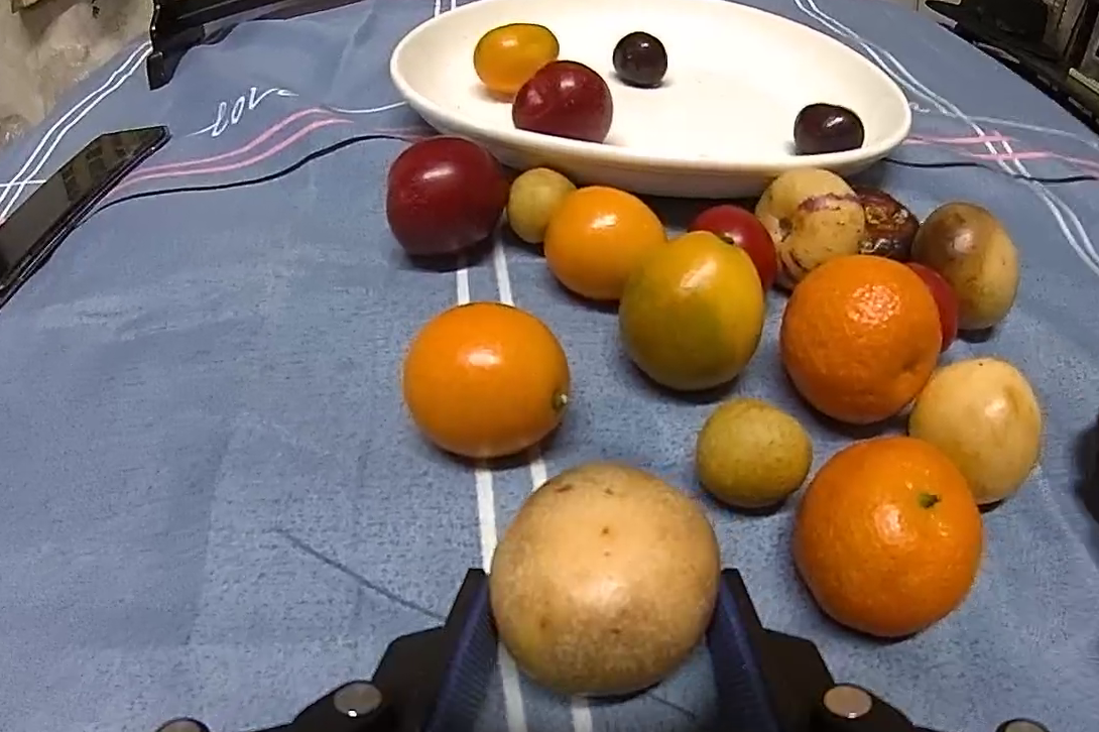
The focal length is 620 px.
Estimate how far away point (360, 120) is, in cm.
25.2
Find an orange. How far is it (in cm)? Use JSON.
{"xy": [888, 519], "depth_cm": 11.1}
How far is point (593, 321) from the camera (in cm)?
18.3
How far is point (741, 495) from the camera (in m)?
0.136
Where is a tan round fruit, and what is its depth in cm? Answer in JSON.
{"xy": [602, 584], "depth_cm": 9.9}
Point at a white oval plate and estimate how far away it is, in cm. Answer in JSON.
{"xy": [709, 133], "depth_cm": 25.8}
